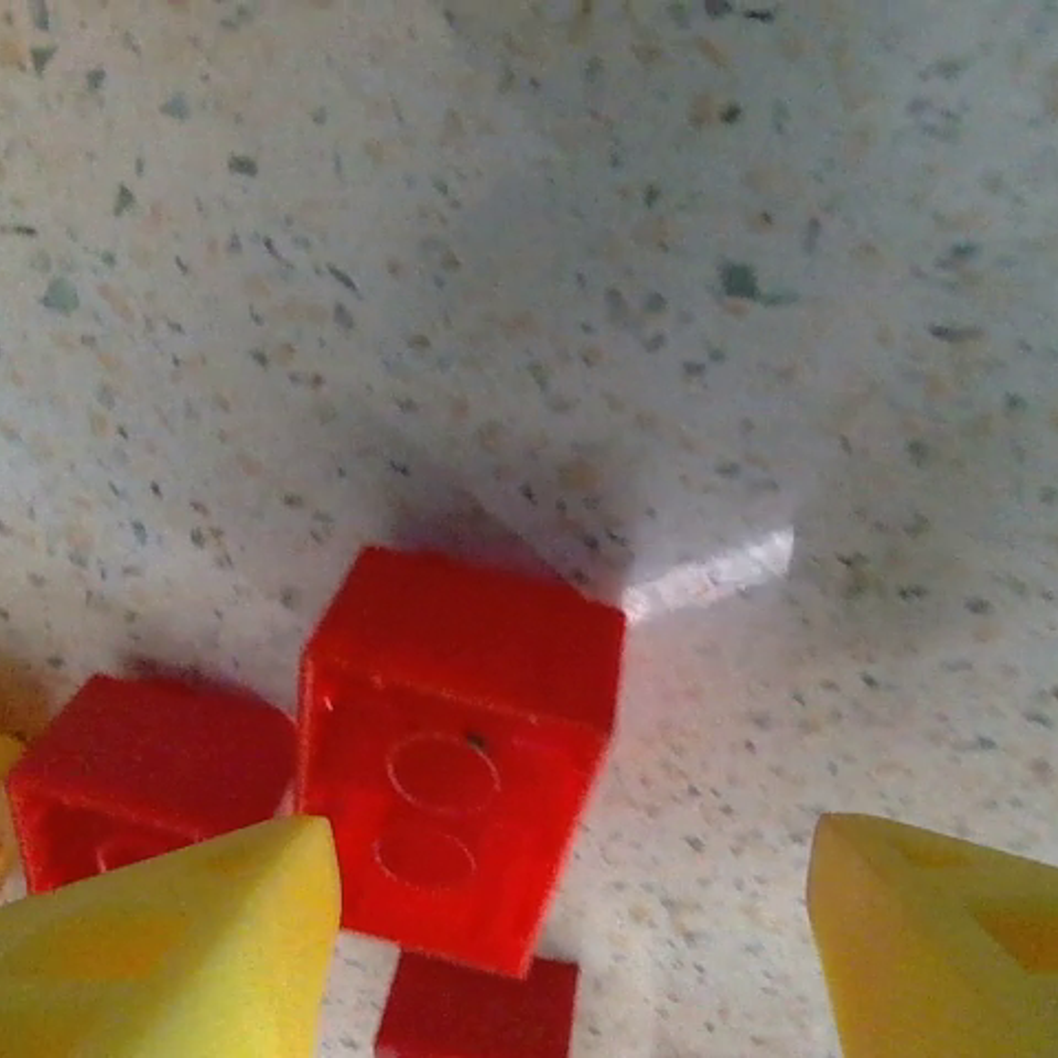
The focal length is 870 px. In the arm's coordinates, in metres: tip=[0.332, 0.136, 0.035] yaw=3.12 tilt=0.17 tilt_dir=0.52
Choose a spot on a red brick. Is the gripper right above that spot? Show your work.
Red brick: at (457, 783)
Where the gripper would land: (573, 845)
Offset right in the image ≈ -0.012 m
Offset up in the image ≈ 0.008 m
Image right, in the arm's axes = (cos(yaw), sin(yaw)) = (cos(3.12), sin(3.12)) = (-1.000, 0.022)
Image up, in the arm's axes = (-sin(yaw), cos(yaw)) = (-0.022, -1.000)
Move = offset right · image right + offset up · image up = -0.012 · (-1.000, 0.022) + 0.008 · (-0.022, -1.000) = (0.012, -0.008) m
Goal = tip + move = (0.332, 0.136) + (0.012, -0.008) = (0.344, 0.128) m
Length of the move = √(0.012² + (-0.008)²) = 0.014 m
Lined up (within 0.02 m)? 0.014 < 0.02, so yes
